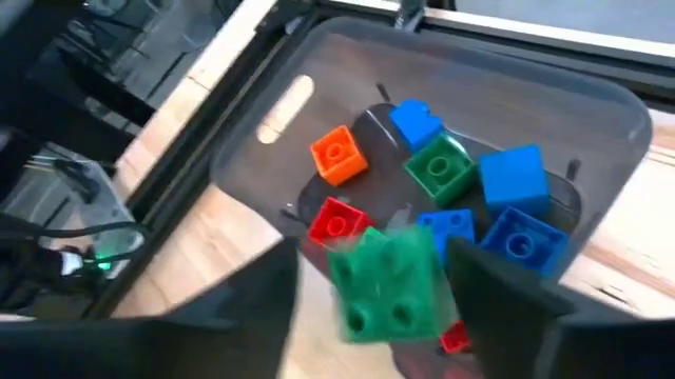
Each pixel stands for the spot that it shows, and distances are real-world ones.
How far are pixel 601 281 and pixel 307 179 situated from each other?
199 millimetres

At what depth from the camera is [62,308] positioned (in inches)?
12.00

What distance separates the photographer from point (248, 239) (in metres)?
0.29

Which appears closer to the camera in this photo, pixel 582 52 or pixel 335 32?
pixel 582 52

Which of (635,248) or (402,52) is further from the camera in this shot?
(402,52)

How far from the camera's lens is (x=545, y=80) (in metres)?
0.23

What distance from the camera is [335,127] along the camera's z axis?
0.930ft

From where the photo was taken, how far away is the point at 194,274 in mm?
307

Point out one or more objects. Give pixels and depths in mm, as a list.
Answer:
- grey bin [591,105]: 209 mm

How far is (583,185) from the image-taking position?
7.69 inches

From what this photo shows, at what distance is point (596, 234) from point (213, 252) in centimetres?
28.5

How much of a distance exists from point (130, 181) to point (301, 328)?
31.0 centimetres

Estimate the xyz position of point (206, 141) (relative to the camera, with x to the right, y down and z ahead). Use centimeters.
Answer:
(-14.6, -5.2, 36.3)

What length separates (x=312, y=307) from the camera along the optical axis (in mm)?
242

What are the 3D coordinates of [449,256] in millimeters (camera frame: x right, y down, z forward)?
(31, 19, 100)

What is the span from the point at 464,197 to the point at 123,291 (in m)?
0.33

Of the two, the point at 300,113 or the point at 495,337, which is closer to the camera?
the point at 495,337

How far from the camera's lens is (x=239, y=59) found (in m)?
0.39
